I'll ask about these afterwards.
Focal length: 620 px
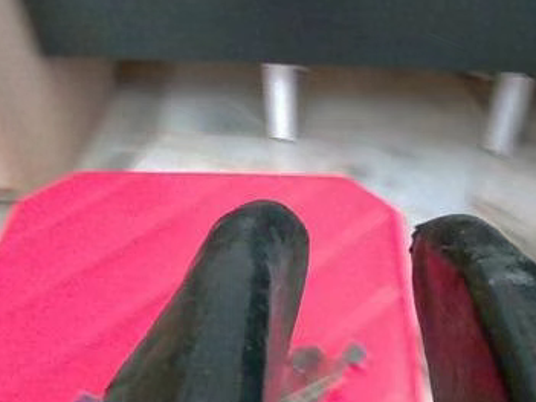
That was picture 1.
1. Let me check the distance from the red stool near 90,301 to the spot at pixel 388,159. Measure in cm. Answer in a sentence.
The straight-line distance between the red stool near 90,301 and the spot at pixel 388,159 is 85.6 centimetres.
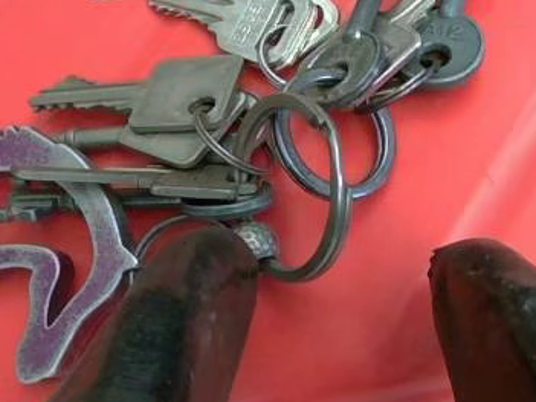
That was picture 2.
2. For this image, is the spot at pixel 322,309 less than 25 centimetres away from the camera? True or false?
true
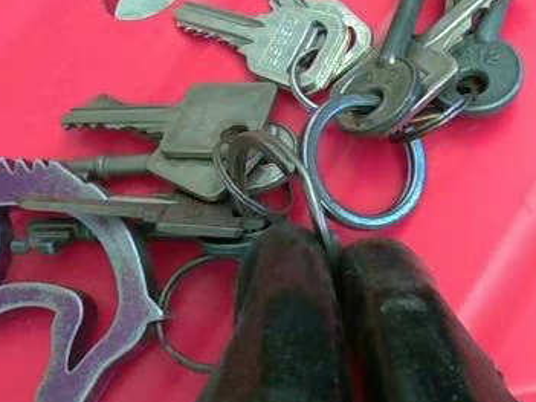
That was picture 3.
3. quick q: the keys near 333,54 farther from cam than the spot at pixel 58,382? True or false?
true
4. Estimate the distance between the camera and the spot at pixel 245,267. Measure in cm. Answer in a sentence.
From where the picture was taken, the spot at pixel 245,267 is about 9.7 centimetres away.
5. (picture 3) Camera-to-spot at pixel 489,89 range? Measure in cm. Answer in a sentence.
From where the picture was taken, the spot at pixel 489,89 is about 10.9 centimetres away.
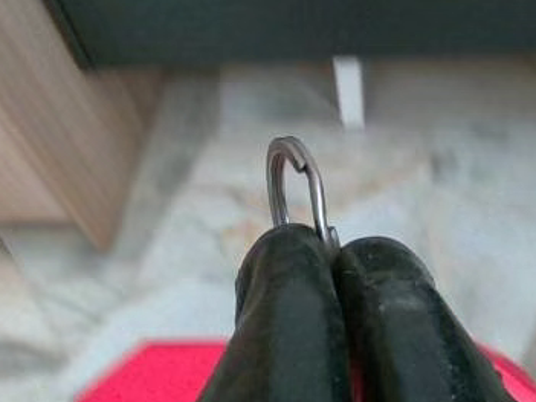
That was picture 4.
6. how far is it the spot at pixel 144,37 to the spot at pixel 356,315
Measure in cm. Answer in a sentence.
Measured point to point, the spot at pixel 144,37 and the spot at pixel 356,315 are 82.5 centimetres apart.
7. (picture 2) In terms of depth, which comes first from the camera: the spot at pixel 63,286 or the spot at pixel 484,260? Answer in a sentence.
Comparing the spot at pixel 63,286 and the spot at pixel 484,260, the smaller distance from the camera belongs to the spot at pixel 484,260.
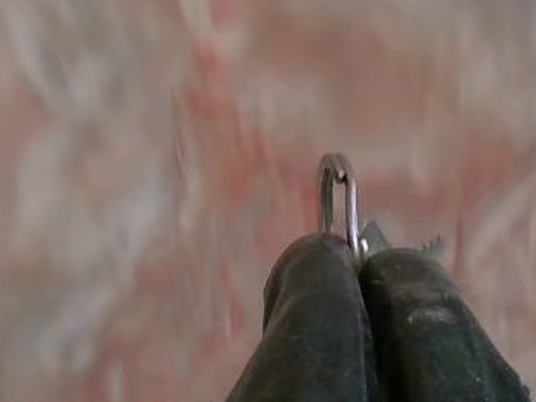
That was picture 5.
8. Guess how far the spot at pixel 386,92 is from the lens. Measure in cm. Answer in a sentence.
In this image, the depth of the spot at pixel 386,92 is roughly 30.6 centimetres.
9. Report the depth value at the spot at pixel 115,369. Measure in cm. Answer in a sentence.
The image puts the spot at pixel 115,369 at a depth of 34.4 centimetres.
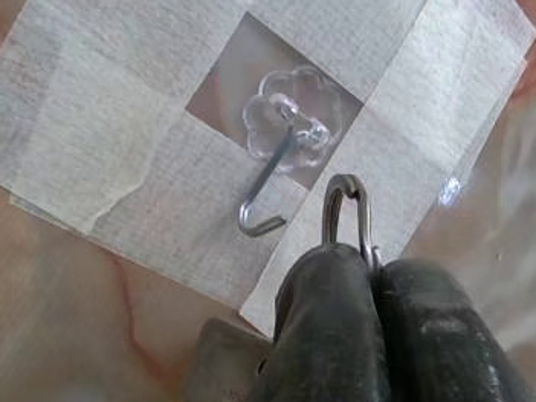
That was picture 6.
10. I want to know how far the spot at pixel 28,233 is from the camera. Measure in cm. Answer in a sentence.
The depth at the spot at pixel 28,233 is 12.3 centimetres.
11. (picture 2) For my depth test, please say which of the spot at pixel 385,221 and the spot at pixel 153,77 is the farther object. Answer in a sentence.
Ranking the spot at pixel 385,221 and the spot at pixel 153,77 by depth, the farther comes out as the spot at pixel 153,77.
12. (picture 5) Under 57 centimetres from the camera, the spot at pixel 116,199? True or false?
true
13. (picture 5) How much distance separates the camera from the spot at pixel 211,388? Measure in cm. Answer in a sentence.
From the lens, the spot at pixel 211,388 is about 39.6 centimetres away.
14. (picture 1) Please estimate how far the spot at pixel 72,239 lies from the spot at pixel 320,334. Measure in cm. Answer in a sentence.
The segment joining the spot at pixel 72,239 and the spot at pixel 320,334 has a length of 16.9 centimetres.
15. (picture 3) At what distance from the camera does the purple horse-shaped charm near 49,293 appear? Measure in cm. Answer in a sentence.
From where the picture was taken, the purple horse-shaped charm near 49,293 is about 11.7 centimetres away.
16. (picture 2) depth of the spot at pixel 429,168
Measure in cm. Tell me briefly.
The spot at pixel 429,168 sits 11.5 centimetres from the camera.
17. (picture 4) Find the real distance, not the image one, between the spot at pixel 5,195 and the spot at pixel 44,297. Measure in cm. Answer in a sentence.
Measured point to point, the spot at pixel 5,195 and the spot at pixel 44,297 are 16.9 centimetres apart.
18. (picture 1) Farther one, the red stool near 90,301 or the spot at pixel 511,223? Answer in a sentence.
Checking the red stool near 90,301 against the spot at pixel 511,223, the farther from the camera turns out to be the spot at pixel 511,223.
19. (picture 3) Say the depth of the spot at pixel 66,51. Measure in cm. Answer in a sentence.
Along the camera's viewing axis, the spot at pixel 66,51 is 15.9 centimetres out.
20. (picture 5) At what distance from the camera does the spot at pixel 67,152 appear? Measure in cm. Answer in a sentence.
The estimated depth of the spot at pixel 67,152 from the camera is 25.4 centimetres.
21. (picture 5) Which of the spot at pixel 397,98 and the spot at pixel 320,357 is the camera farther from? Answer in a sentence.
Checking the spot at pixel 397,98 against the spot at pixel 320,357, the farther from the camera turns out to be the spot at pixel 397,98.
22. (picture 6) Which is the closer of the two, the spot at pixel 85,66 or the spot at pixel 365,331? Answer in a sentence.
Depth-wise, of the spot at pixel 85,66 and the spot at pixel 365,331, the nearer is the spot at pixel 365,331.
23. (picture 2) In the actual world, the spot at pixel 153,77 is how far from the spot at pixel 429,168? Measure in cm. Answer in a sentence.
The real-world distance between the spot at pixel 153,77 and the spot at pixel 429,168 is approximately 6.2 centimetres.
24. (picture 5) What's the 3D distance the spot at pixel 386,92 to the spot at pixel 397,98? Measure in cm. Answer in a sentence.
The spot at pixel 386,92 and the spot at pixel 397,98 are 0.9 centimetres apart.
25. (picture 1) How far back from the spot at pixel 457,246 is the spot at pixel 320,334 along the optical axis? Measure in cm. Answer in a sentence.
Relative to the spot at pixel 457,246, the spot at pixel 320,334 is further back by 23.8 centimetres.
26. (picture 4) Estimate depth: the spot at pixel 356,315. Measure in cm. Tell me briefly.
The depth of the spot at pixel 356,315 is 7.0 centimetres.
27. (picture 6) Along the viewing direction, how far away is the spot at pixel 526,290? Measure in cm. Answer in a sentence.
Seen from the camera, the spot at pixel 526,290 lies at a depth of 17.9 centimetres.
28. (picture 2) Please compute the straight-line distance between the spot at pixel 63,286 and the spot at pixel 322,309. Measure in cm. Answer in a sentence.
The real-world distance between the spot at pixel 63,286 and the spot at pixel 322,309 is approximately 5.2 centimetres.
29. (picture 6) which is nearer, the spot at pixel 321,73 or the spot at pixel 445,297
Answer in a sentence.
For the spot at pixel 321,73 versus the spot at pixel 445,297, closer to the camera is the spot at pixel 445,297.
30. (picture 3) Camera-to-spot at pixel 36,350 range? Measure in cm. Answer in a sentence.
The spot at pixel 36,350 appears at a camera distance of 12.1 centimetres.
